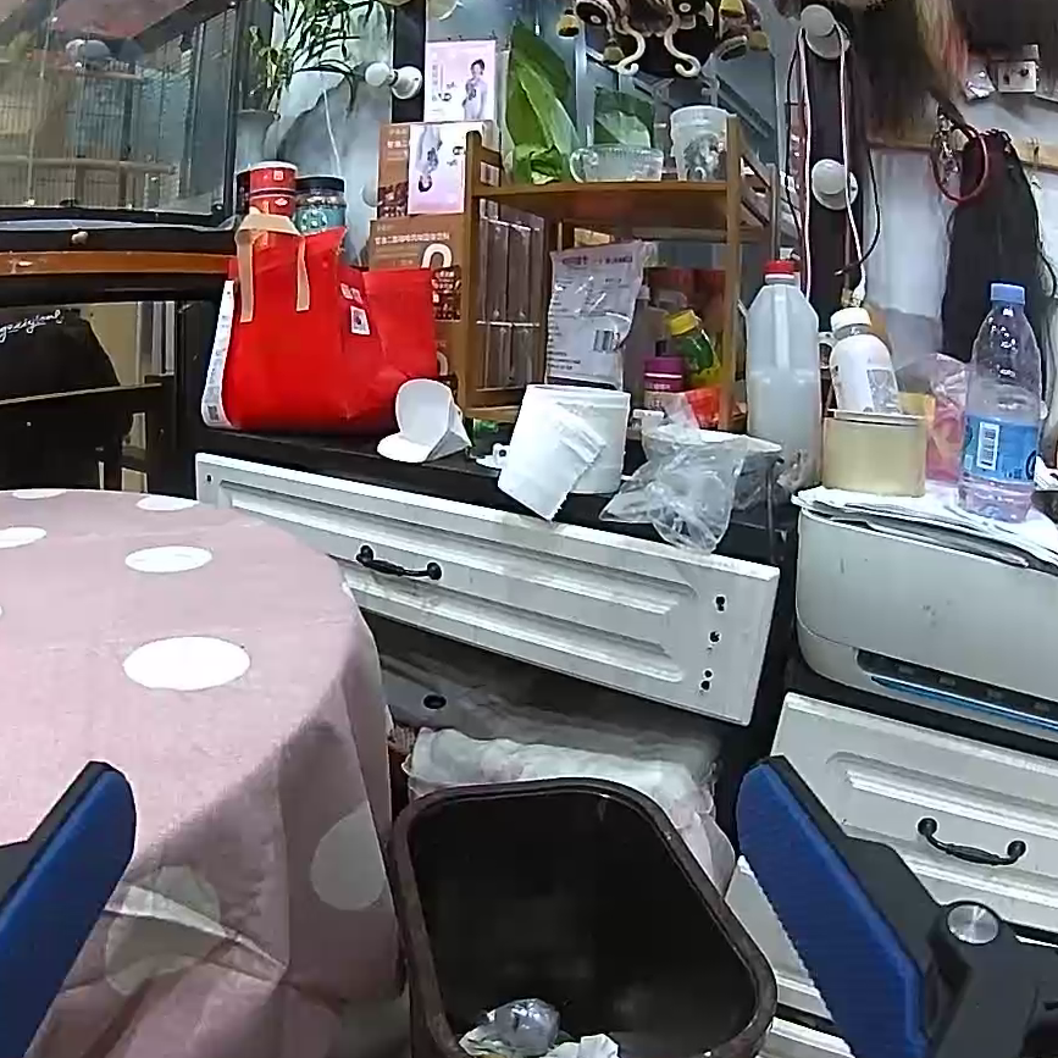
Suppose a lens blur is added that grows stronger with distance from the camera. Which of the tissue roll at pixel column 566, row 447 or the printer at pixel column 1012, row 624 would be more blurred? The tissue roll
If a lidar swept both from the same distance, which of the tissue roll at pixel column 566, row 447 or the red bag at pixel column 316, row 343 would it hit with fewer beams? The tissue roll
Does a leftward nudge carry the printer at pixel column 1012, row 624 toward the centre or away from the centre of the image? Toward the centre
Cropping slivers off the image's upper edge, which object is lost sooner, the printer at pixel column 1012, row 624 or the tissue roll at pixel column 566, row 447? The tissue roll
Panning which way, left or right, would bring the printer at pixel column 1012, row 624 through the centre of the view before it exits? Right
Would a computed width ratio of the red bag at pixel column 316, row 343 over the tissue roll at pixel column 566, row 447 above one be a mistake? No
